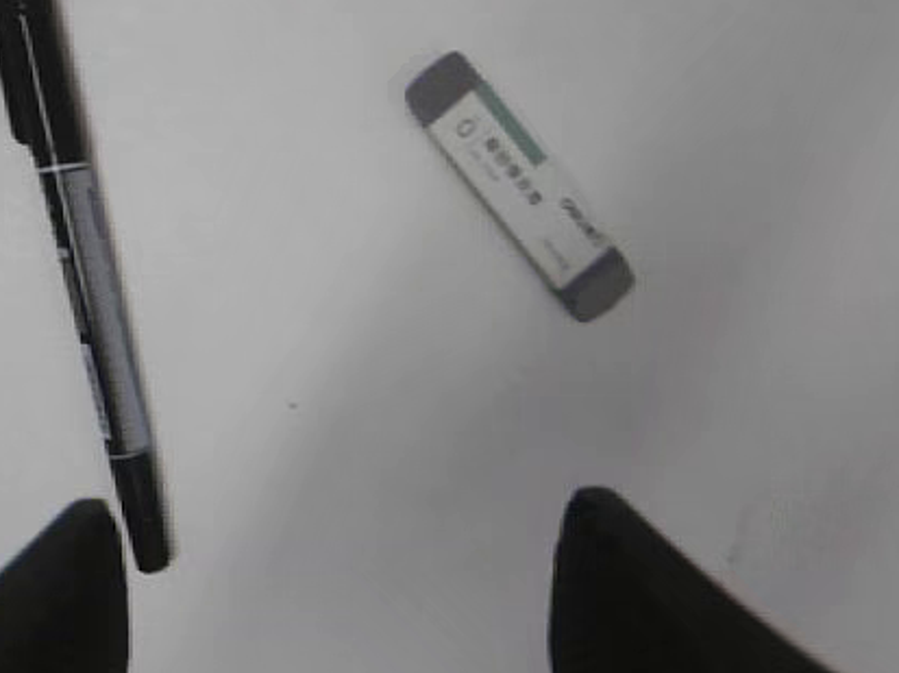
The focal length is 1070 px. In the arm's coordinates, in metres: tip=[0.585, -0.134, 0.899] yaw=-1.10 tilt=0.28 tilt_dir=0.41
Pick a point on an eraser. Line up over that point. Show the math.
Eraser: at (506, 166)
Where the gripper would land: (326, 392)
Offset right in the image ≈ 0.037 m
Offset up in the image ≈ 0.050 m
Image right, in the arm's axes = (cos(yaw), sin(yaw)) = (cos(-1.10), sin(-1.10)) = (0.454, -0.891)
Image up, in the arm's axes = (-sin(yaw), cos(yaw)) = (0.891, 0.454)
Move = offset right × image right + offset up × image up = 0.037 × (0.454, -0.891) + 0.050 × (0.891, 0.454) = (0.061, -0.010) m
Goal = tip + move = (0.585, -0.134) + (0.061, -0.010) = (0.646, -0.144) m
Distance to move = √(0.061² + (-0.010)²) = 0.062 m
Lined up before the move (within 0.02 m)? 0.062 ≥ 0.02, so no
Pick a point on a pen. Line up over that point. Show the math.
Pen: at (44, 123)
Where the gripper would land: (326, 392)
Offset right in the image ≈ -0.058 m
Offset up in the image ≈ 0.058 m
Image right, in the arm's axes = (cos(yaw), sin(yaw)) = (cos(-1.10), sin(-1.10)) = (0.454, -0.891)
Image up, in the arm's axes = (-sin(yaw), cos(yaw)) = (0.891, 0.454)
Move = offset right × image right + offset up × image up = -0.058 × (0.454, -0.891) + 0.058 × (0.891, 0.454) = (0.025, 0.078) m
Goal = tip + move = (0.585, -0.134) + (0.025, 0.078) = (0.610, -0.056) m
Distance to move = √(0.025² + 0.078²) = 0.082 m
Lined up before the move (within 0.02 m)? 0.082 ≥ 0.02, so no
